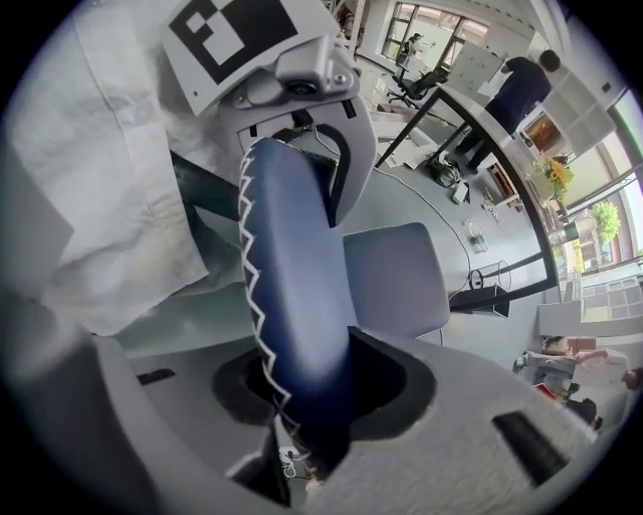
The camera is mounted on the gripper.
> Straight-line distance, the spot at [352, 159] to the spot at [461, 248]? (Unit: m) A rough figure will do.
approximately 1.48 metres
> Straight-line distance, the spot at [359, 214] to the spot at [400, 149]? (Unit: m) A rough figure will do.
approximately 0.88 metres
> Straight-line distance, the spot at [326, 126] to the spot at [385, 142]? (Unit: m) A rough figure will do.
approximately 1.63 metres
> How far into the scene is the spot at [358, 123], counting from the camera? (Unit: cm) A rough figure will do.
approximately 8 centimetres
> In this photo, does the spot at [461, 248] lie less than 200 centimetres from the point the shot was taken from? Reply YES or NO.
YES
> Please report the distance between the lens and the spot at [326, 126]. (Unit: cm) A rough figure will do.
approximately 9 centimetres
